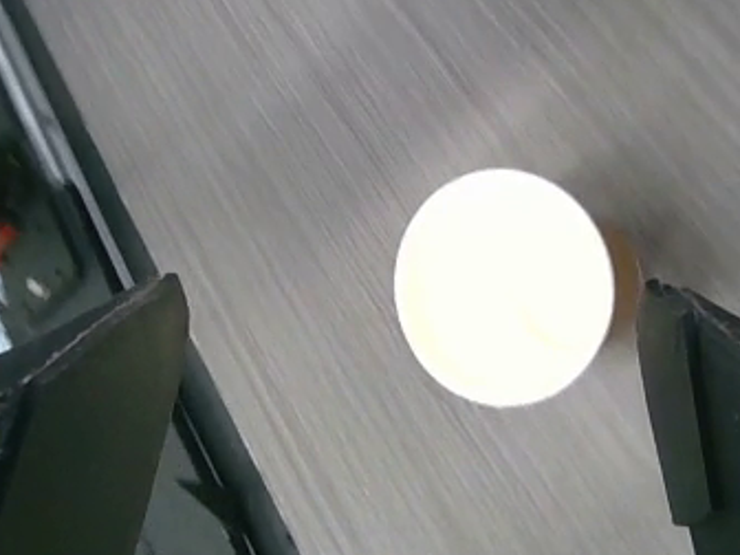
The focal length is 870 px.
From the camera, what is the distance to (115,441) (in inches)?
4.87

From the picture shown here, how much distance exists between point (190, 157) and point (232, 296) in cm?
9.2

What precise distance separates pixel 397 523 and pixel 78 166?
33.3cm

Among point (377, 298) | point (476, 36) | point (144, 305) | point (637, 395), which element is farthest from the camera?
point (377, 298)

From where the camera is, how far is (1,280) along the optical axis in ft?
2.032

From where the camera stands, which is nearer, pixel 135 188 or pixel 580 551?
pixel 580 551

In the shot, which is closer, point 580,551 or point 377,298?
point 580,551

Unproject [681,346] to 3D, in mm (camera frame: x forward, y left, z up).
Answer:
(131, -48, -11)

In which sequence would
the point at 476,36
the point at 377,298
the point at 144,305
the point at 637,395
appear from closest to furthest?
the point at 144,305, the point at 637,395, the point at 476,36, the point at 377,298

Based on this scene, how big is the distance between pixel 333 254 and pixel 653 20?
207mm

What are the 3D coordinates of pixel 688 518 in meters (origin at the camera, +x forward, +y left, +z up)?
(0.129, -0.048, -0.036)

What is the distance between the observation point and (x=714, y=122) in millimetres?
365

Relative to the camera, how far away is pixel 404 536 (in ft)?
1.489

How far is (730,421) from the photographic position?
0.111m

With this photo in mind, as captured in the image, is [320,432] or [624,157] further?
[320,432]

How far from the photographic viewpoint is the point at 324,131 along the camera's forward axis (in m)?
0.479

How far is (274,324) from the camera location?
49.9 centimetres

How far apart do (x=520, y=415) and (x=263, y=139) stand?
216mm

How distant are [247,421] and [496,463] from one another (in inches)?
6.15

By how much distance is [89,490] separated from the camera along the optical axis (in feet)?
0.381

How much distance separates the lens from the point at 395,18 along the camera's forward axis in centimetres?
45.3

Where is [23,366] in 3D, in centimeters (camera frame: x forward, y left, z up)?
(10.6, 4.1, -1.0)

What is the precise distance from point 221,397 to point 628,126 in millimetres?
294
